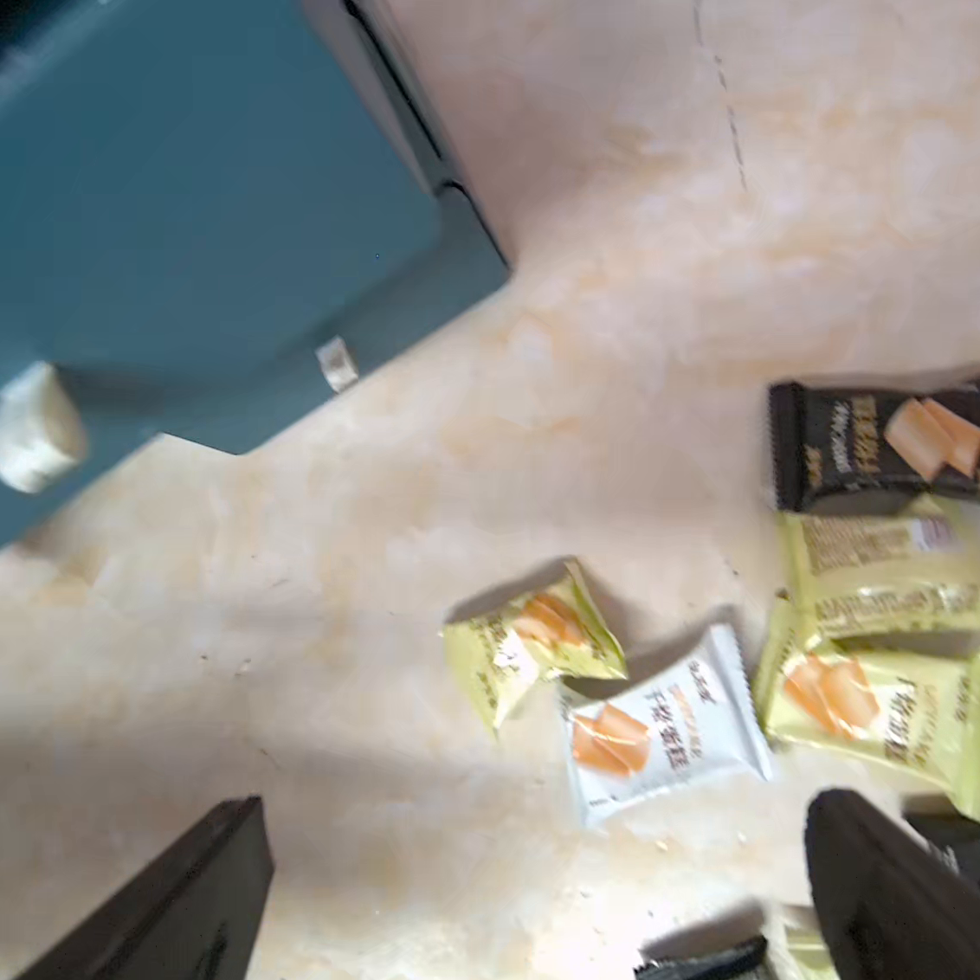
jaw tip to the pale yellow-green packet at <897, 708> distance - 18.1 cm
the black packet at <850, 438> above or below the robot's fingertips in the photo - Above
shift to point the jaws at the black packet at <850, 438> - Right by 12.6 cm, up by 0.8 cm
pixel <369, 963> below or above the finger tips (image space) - Below
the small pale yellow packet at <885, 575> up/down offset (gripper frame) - Down by 2.5 cm
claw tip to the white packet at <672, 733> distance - 15.4 cm
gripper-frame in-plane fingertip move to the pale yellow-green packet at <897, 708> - Right by 13.4 cm, down by 6.8 cm
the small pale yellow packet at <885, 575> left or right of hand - Right
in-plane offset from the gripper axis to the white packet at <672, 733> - Right by 5.6 cm, down by 9.1 cm
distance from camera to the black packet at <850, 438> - 23.2 cm
